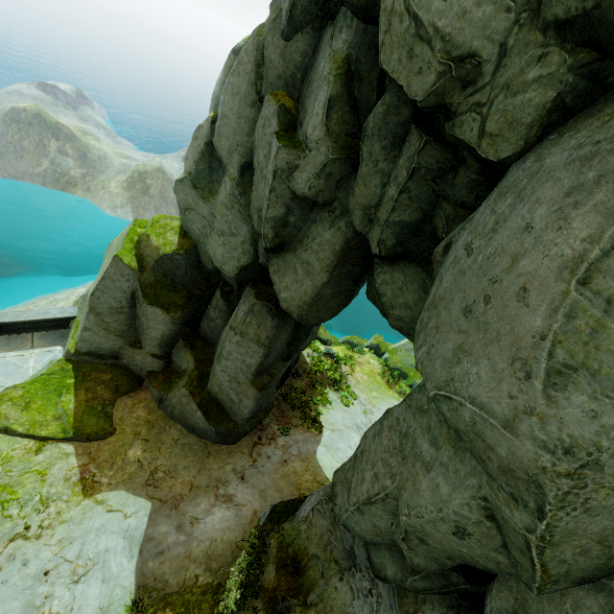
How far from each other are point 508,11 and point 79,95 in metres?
70.3

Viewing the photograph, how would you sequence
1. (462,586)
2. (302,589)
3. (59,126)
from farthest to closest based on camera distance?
(59,126) → (302,589) → (462,586)

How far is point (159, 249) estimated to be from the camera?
11930 mm

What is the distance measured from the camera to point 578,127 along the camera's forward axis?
2.56 meters

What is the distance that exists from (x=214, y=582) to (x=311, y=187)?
34.9 feet

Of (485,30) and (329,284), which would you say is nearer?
(485,30)

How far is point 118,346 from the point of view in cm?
1345

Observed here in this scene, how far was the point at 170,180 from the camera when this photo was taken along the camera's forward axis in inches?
1657

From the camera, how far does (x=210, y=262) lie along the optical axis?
1242 centimetres

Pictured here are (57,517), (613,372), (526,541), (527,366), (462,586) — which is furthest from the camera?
(57,517)

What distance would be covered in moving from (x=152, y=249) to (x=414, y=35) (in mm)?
11084

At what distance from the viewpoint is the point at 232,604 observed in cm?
642

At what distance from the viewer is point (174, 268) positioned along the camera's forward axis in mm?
12508

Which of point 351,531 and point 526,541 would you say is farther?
point 351,531

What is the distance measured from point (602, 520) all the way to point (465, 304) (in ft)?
6.14

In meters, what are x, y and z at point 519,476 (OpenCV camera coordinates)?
(1.63, 1.29, 2.35)

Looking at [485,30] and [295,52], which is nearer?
[485,30]

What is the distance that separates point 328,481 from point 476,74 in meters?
12.7

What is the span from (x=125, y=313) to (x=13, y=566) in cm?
819

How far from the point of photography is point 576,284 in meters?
2.05

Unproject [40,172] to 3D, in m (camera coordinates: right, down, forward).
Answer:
(-32.68, -16.55, 37.69)

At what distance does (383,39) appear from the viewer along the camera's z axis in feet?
13.4

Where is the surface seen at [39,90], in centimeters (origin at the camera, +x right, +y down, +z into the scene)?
(-4050, -3279, 4653)
